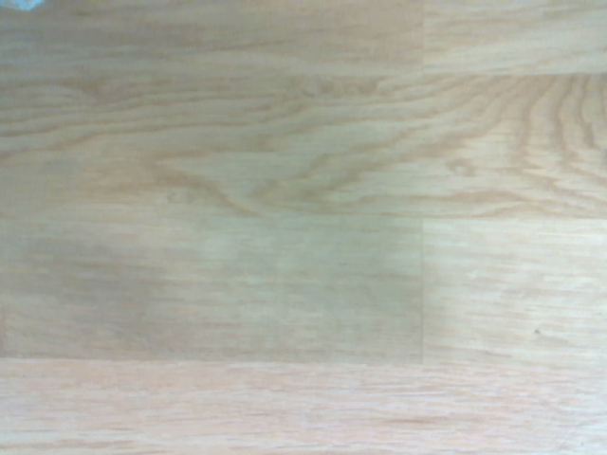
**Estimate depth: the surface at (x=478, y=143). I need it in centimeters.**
around 20.6 cm

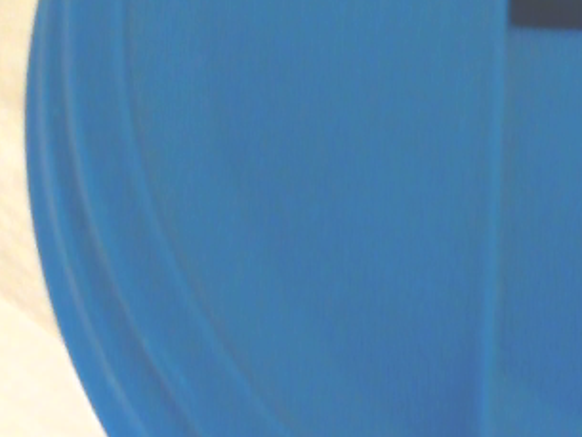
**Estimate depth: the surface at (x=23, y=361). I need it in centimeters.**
around 42.9 cm

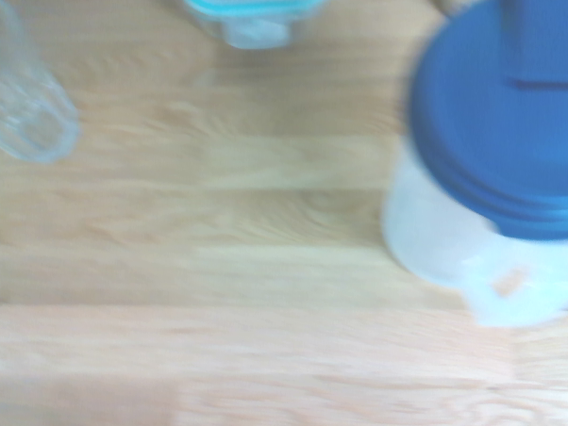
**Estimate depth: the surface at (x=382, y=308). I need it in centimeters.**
around 44.4 cm

